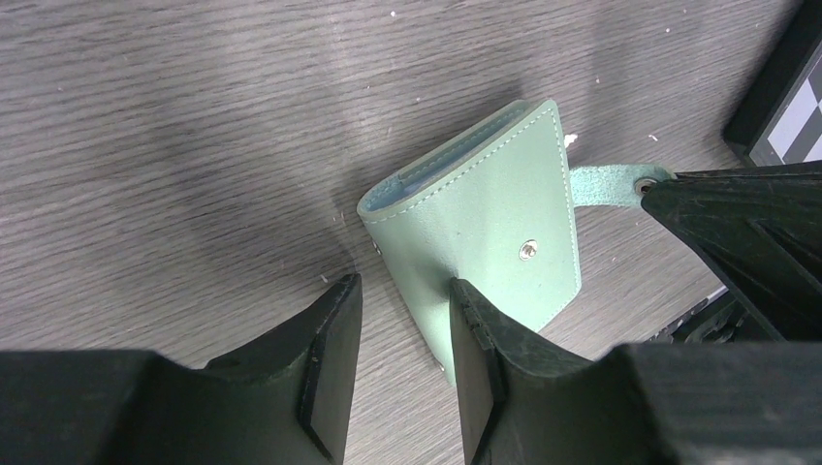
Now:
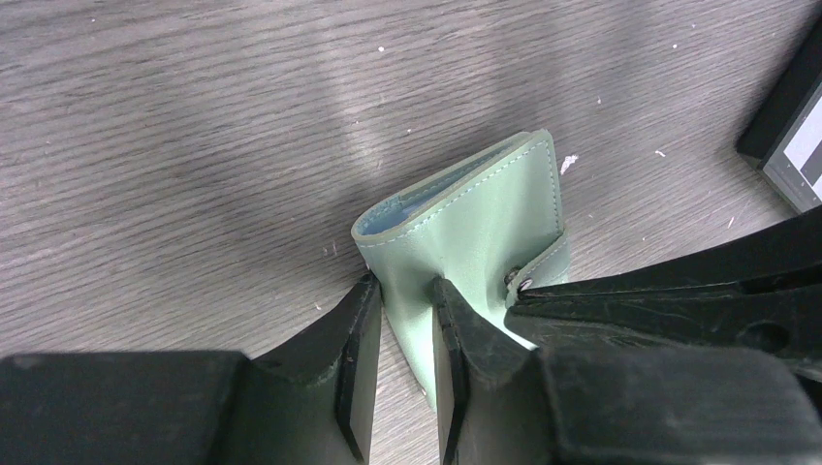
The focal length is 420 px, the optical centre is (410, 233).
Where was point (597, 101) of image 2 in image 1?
[596, 80]
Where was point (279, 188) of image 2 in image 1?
[290, 151]
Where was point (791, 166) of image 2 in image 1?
[774, 153]
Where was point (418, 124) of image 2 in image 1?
[426, 93]
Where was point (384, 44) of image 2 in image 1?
[396, 8]
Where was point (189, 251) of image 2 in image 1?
[198, 213]
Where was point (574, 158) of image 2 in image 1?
[573, 137]
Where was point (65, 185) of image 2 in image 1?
[75, 136]
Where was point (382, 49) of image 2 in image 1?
[394, 14]
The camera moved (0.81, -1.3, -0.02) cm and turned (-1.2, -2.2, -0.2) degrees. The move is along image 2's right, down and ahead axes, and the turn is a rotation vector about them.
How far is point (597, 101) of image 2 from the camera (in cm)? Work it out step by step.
In image 1: (596, 80)
Lens distortion: small
With the camera's turn undone = (596, 80) rotated by (1.2, 2.2, 0.2) degrees = (618, 68)
Parallax in y = 68 - 101 = -33 px
Pixels from centre = 68 - 233 = -165 px
Depth = (focal length * move down - pixels from centre * move ahead) / parallax = (420 * (-1.3) - (-165) * (-0.02)) / (-33) = (-546 - 3.3) / (-33) = -549.3 / (-33) = 16.6 cm
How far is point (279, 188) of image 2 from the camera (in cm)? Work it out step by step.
In image 1: (290, 151)
Lens distortion: small
With the camera's turn undone = (290, 151) rotated by (1.2, 2.2, 0.2) degrees = (307, 142)
Parallax in y = 142 - 188 = -46 px
Pixels from centre = 142 - 233 = -91 px
Depth = (focal length * move down - pixels from centre * move ahead) / parallax = (420 * (-1.3) - (-91) * (-0.02)) / (-46) = (-546 - 1.82) / (-46) = -547.82 / (-46) = 11.9 cm
